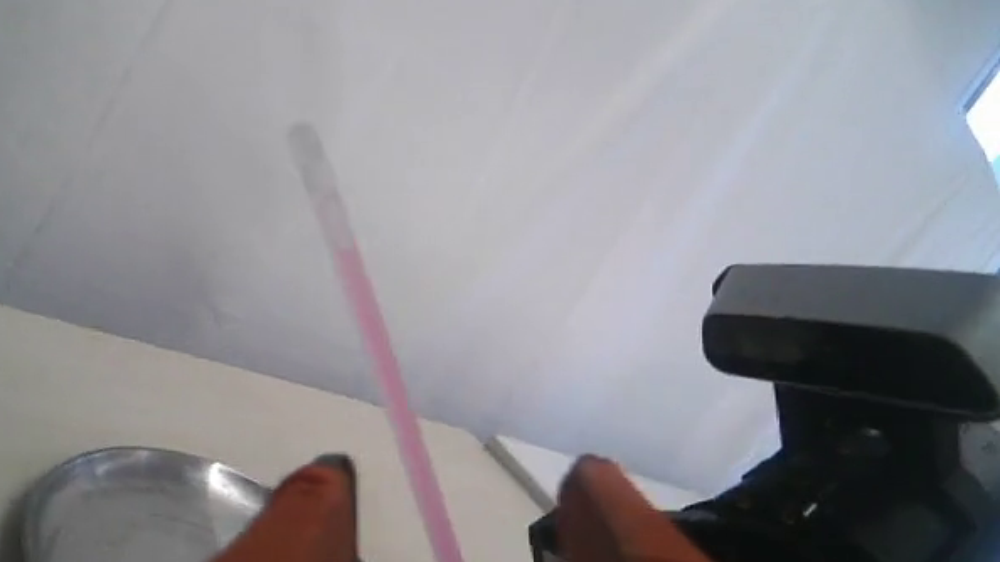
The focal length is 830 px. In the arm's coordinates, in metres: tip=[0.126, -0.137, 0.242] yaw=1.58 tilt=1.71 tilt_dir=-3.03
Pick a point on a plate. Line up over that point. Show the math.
Plate: at (122, 522)
Going straight down, the gripper lands: below the image
Error right in the image ≈ -0.063 m
Error up in the image ≈ 0.347 m
Image right, in the arm's axes = (cos(yaw), sin(yaw)) = (cos(1.58), sin(1.58)) = (-0.009, 1.000)
Image up, in the arm's axes = (-sin(yaw), cos(yaw)) = (-1.000, -0.009)
Move = error right × image right + error up × image up = -0.063 × (-0.009, 1.000) + 0.347 × (-1.000, -0.009) = (-0.346, -0.066) m
New position = tip + move = (0.126, -0.137) + (-0.346, -0.066) = (-0.220, -0.203) m
Length of the move = √((-0.346)² + (-0.066)²) = 0.352 m
Lined up before the move (within 0.02 m)? 0.352 ≥ 0.02, so no
